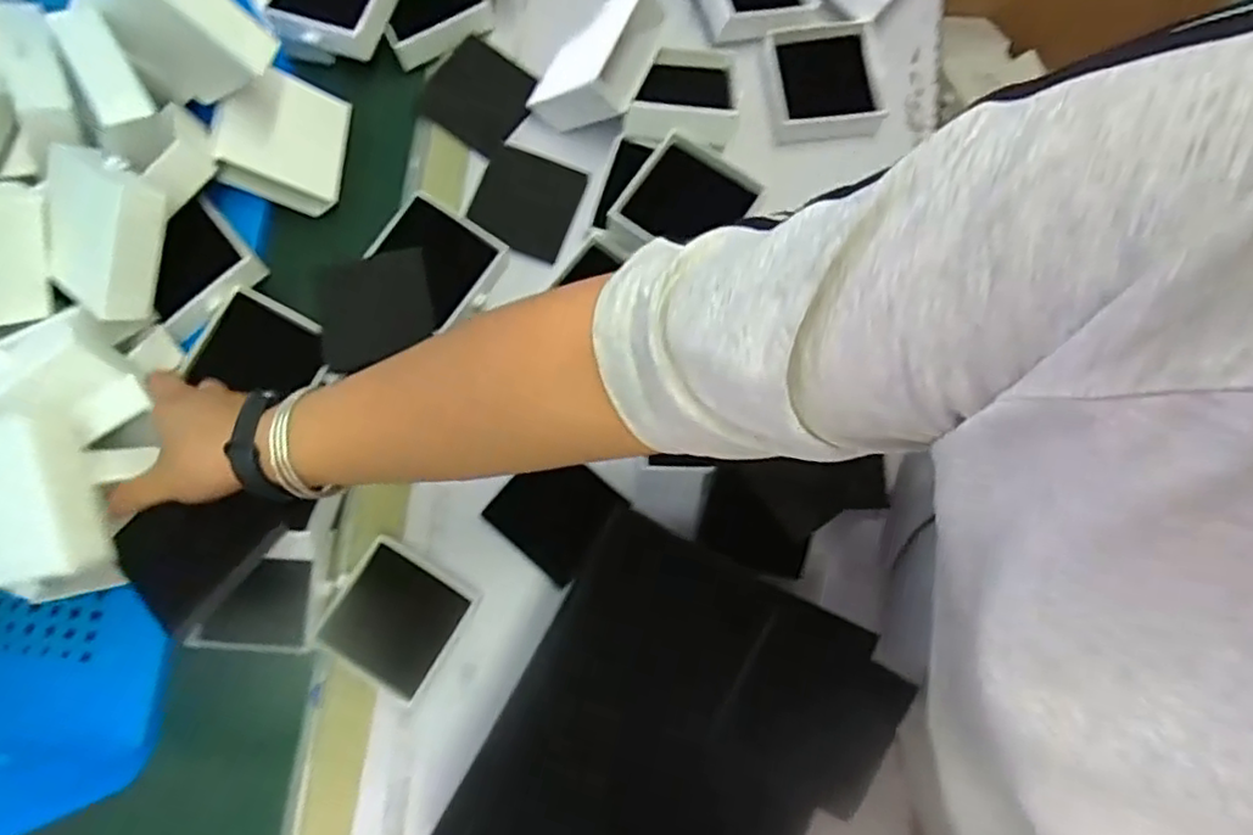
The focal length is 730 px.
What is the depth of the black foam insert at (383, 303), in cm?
56.3
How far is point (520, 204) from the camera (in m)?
0.622
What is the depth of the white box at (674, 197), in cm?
55.9
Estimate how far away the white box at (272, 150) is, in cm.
58.1
